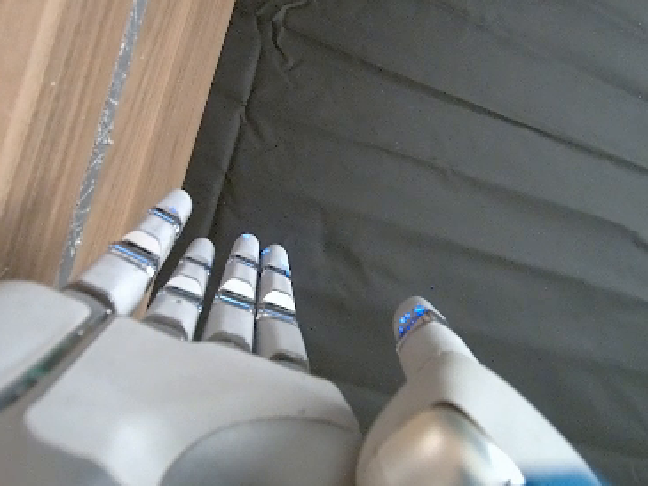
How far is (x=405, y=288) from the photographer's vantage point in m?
0.54

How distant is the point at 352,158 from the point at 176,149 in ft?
0.74

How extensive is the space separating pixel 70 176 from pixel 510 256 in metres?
0.53

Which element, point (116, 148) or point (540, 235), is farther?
point (540, 235)

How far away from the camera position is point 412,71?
54.2 cm

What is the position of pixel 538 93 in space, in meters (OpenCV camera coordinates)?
(0.288, -0.188, 0.572)

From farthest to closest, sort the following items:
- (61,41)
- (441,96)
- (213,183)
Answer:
(441,96) > (213,183) > (61,41)

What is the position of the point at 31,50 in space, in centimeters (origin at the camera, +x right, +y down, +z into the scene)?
(-12.1, -7.4, 15.4)

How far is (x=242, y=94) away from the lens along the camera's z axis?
50.3 cm

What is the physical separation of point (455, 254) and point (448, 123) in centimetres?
16.2

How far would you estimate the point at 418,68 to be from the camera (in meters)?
0.54

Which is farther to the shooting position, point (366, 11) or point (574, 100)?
point (574, 100)

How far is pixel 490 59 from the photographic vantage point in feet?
1.84

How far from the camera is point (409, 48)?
0.54 metres

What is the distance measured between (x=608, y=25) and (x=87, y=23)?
0.67 meters

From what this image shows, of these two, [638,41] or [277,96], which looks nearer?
[277,96]

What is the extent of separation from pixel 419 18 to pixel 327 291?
1.168 feet

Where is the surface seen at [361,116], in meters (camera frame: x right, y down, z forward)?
(0.046, -0.154, 0.530)

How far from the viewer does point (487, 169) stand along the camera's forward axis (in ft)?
1.83

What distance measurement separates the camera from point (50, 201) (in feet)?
0.66

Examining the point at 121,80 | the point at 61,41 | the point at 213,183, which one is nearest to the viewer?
the point at 61,41

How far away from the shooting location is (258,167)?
0.51 metres

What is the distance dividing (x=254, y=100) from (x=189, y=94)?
11.5 cm
